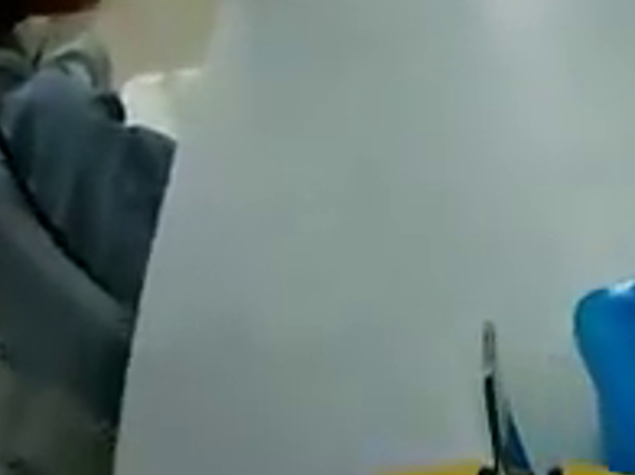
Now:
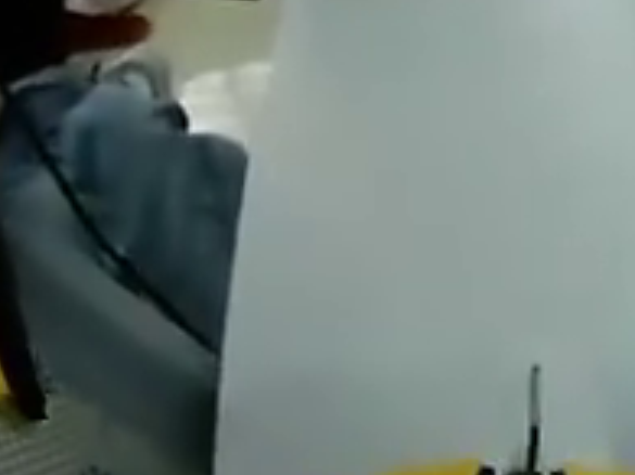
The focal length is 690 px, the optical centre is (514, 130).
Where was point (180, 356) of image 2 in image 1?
[99, 311]
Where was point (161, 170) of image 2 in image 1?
[94, 153]
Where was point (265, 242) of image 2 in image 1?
[186, 214]
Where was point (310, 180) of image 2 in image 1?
[234, 162]
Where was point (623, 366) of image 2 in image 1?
[500, 339]
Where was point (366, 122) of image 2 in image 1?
[290, 113]
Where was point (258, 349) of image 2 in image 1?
[171, 308]
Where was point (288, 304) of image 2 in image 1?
[202, 269]
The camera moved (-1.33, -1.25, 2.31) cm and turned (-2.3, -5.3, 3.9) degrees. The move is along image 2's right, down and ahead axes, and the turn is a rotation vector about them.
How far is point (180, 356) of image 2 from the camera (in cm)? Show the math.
In image 1: (99, 311)
Lens distortion: too large to triangulate
Depth ~ 22.5 cm
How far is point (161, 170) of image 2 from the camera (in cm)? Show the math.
In image 1: (94, 153)
Lens distortion: too large to triangulate
Depth ~ 72.3 cm
